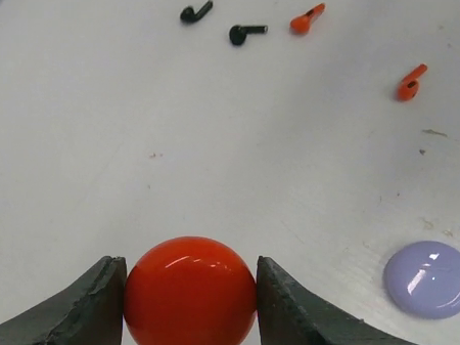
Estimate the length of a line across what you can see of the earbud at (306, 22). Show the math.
Actual span ≈ 2.7 cm
Opposite edges: (293, 30), (321, 13)
Apparent span = √((321 − 293)² + (30 − 13)²) = 33 px
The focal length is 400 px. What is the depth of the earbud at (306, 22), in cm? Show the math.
Depth = focal length × actual span / apparent span = 400 × 2.7 / 33 = 32.7 cm
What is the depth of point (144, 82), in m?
0.37
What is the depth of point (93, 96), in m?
0.39
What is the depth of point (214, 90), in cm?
34.7
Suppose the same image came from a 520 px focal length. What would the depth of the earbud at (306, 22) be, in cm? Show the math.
Depth = focal length × actual span / apparent span = 520 × 2.7 / 33 = 42.5 cm
